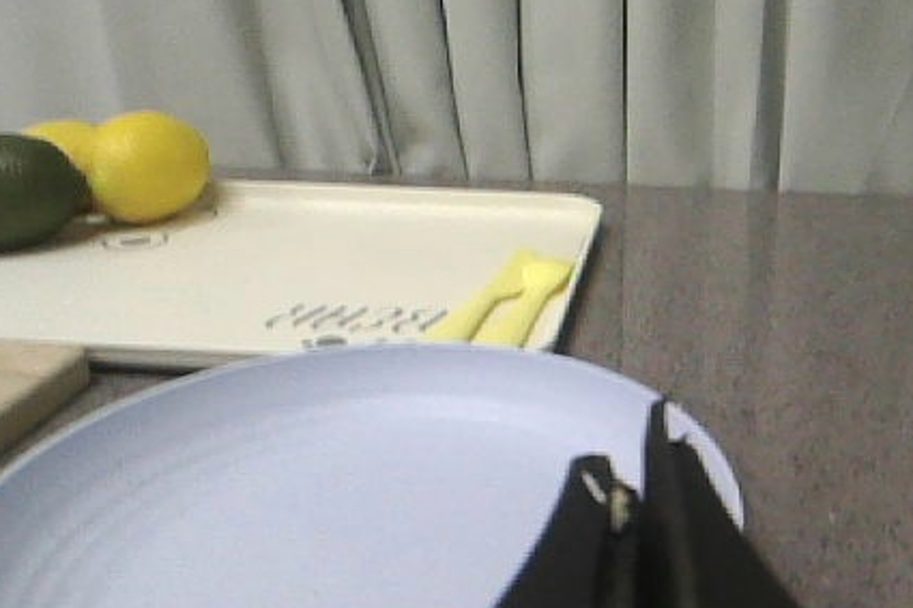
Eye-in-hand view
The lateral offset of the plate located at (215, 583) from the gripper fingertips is 12.6 cm left.
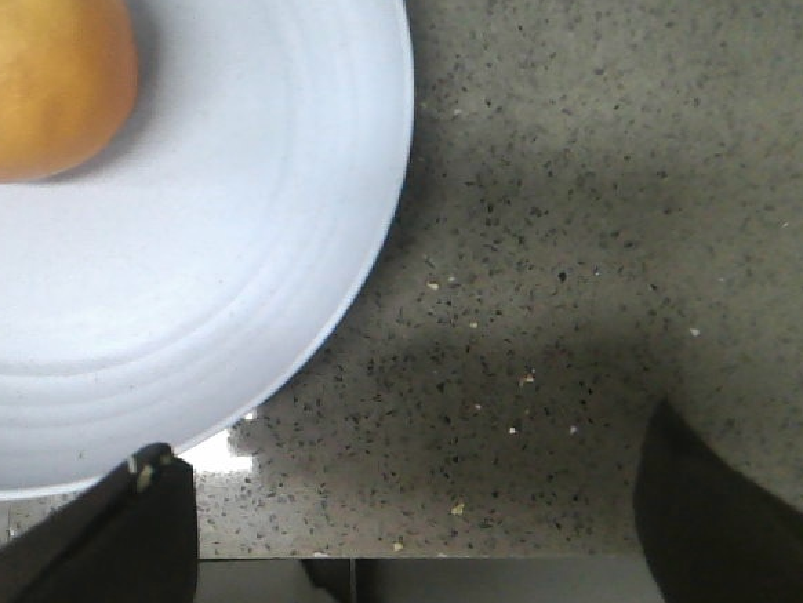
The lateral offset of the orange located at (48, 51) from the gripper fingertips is 8.9 cm left.
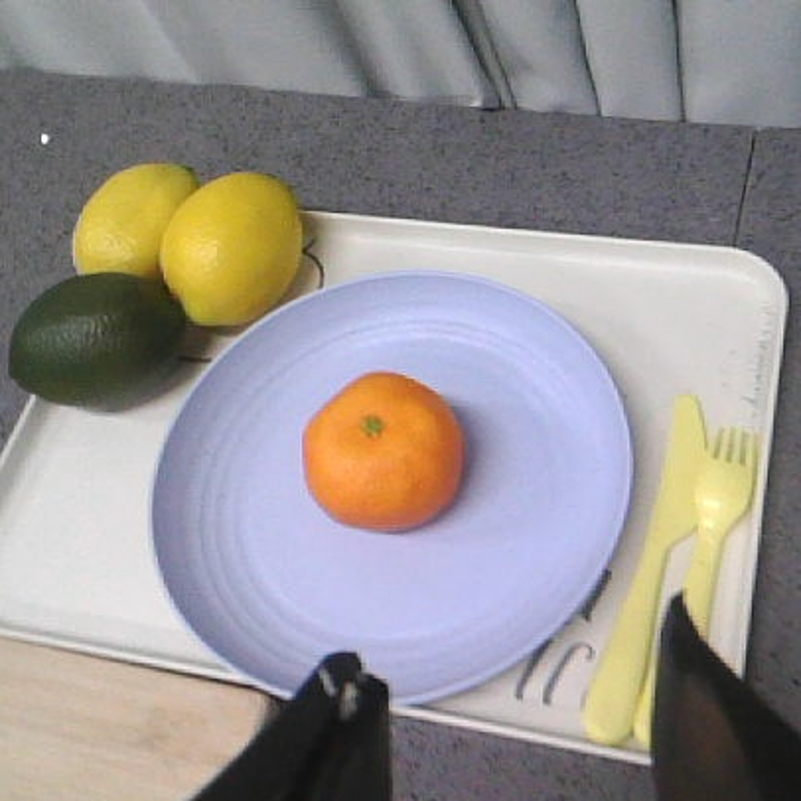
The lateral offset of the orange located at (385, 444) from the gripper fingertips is 5.2 cm left.
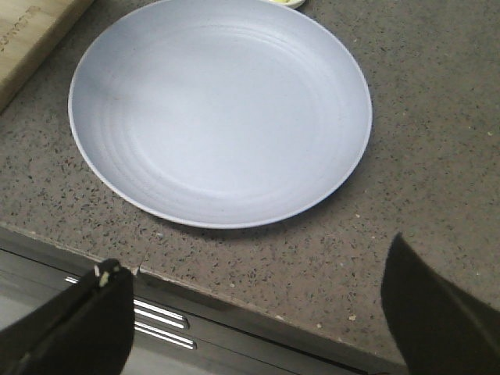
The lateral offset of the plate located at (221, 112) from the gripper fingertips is 2.6 cm left.
